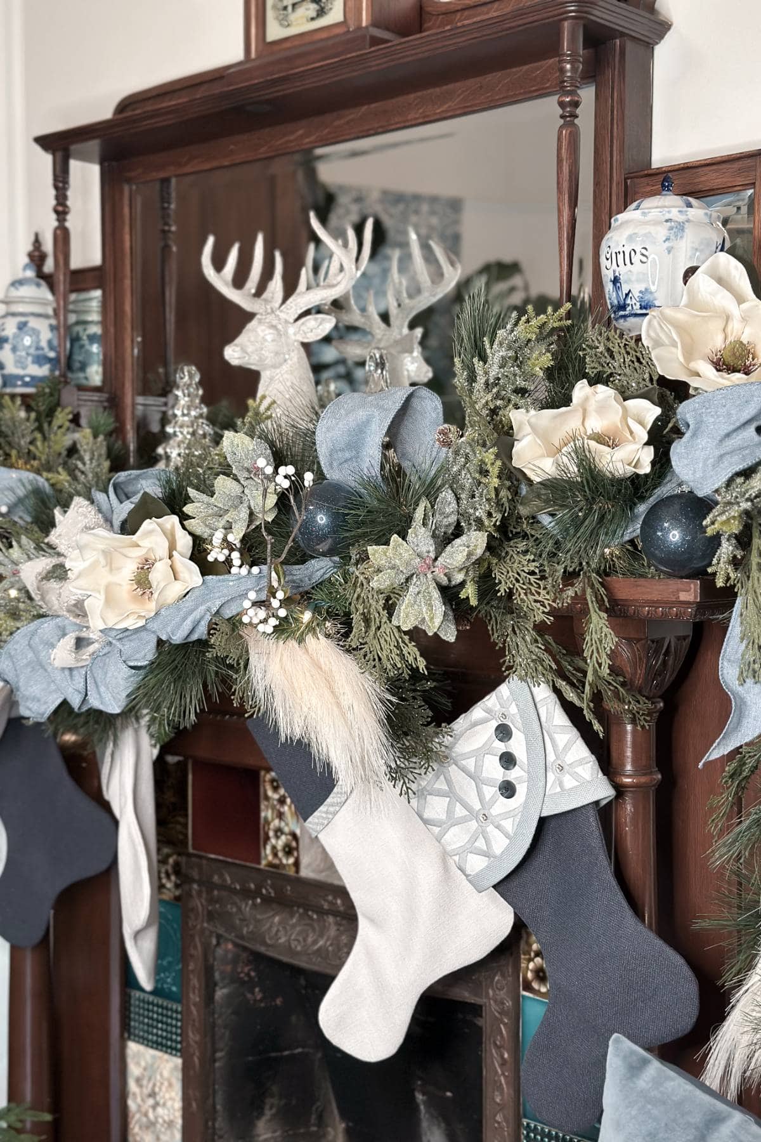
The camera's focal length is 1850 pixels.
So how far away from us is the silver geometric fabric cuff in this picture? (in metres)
About 2.42 metres from the camera.

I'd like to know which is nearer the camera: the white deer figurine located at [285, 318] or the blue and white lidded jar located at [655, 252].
The blue and white lidded jar, by the look of it.

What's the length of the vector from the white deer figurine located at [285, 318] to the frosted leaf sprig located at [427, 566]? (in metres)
0.67 metres or so.

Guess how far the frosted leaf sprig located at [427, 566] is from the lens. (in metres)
2.23 metres or so.

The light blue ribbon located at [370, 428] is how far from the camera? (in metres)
That's 2.31 metres.

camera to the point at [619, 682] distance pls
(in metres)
2.33 metres.

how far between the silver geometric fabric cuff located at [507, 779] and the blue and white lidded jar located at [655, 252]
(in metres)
I'd say 0.70 metres.

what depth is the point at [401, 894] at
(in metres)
Roughly 2.55 metres from the viewpoint.

